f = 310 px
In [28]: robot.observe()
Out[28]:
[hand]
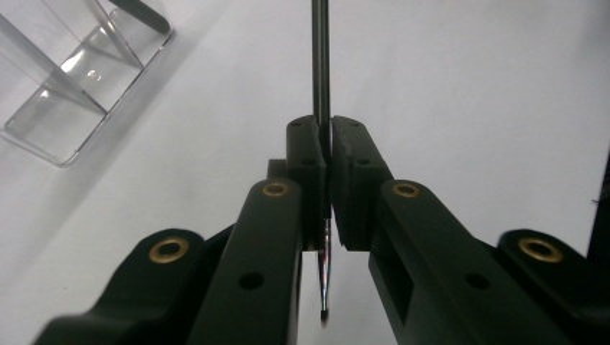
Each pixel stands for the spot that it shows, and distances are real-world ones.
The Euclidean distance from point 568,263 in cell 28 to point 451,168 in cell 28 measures 144 millimetres.
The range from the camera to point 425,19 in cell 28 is 242 millimetres.
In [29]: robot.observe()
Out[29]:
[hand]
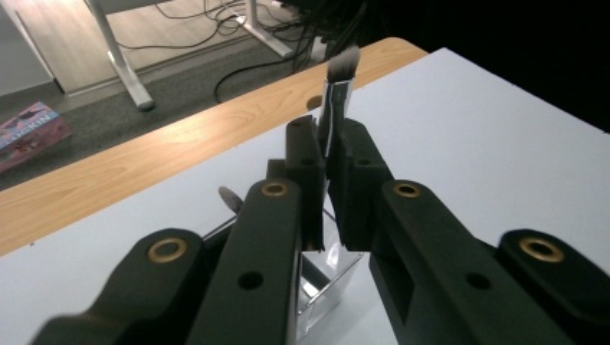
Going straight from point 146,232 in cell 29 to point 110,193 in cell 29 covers 84 millimetres.
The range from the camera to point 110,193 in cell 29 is 326 millimetres.
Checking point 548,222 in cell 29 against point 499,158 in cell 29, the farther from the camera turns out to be point 499,158 in cell 29.
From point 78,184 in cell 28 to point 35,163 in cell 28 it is 35 millimetres.
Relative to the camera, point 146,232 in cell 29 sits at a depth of 278 millimetres.
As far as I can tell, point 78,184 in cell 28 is 191 millimetres from the camera.
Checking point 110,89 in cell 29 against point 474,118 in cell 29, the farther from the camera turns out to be point 110,89 in cell 29.
